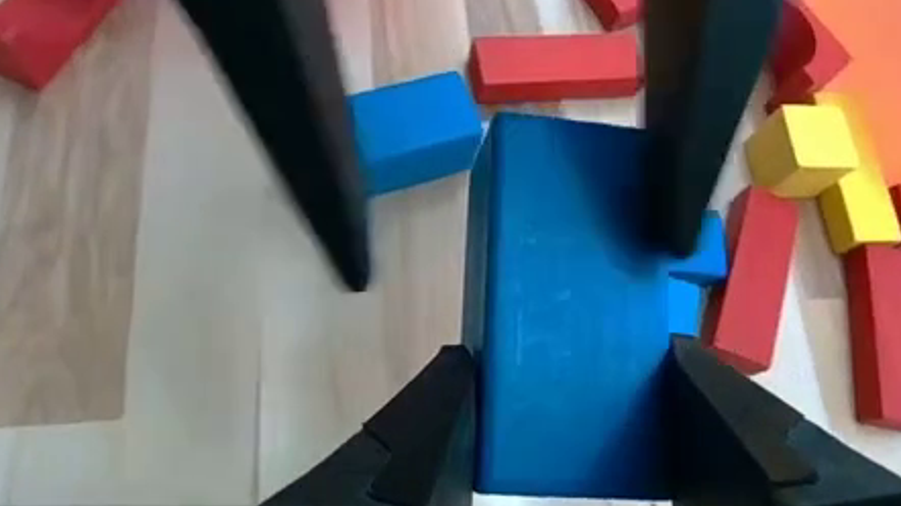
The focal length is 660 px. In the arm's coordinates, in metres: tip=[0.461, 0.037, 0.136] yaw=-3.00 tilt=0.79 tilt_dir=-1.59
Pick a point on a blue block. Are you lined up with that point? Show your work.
Blue block: at (565, 329)
Going straight down, the gripper lands at: (545, 375)
Offset right in the image ≈ 0.001 m
Offset up in the image ≈ 0.004 m
Image right, in the arm's axes = (cos(yaw), sin(yaw)) = (cos(-3.00), sin(-3.00)) = (-0.990, -0.141)
Image up, in the arm's axes = (-sin(yaw), cos(yaw)) = (0.141, -0.990)
Move = offset right × image right + offset up × image up = 0.001 × (-0.990, -0.141) + 0.004 × (0.141, -0.990) = (0.000, -0.004) m
Goal = tip + move = (0.461, 0.037) + (0.000, -0.004) = (0.461, 0.033) m
Length of the move = √(0.000² + (-0.004)²) = 0.004 m
Lined up (within 0.02 m)? 0.004 < 0.02, so yes
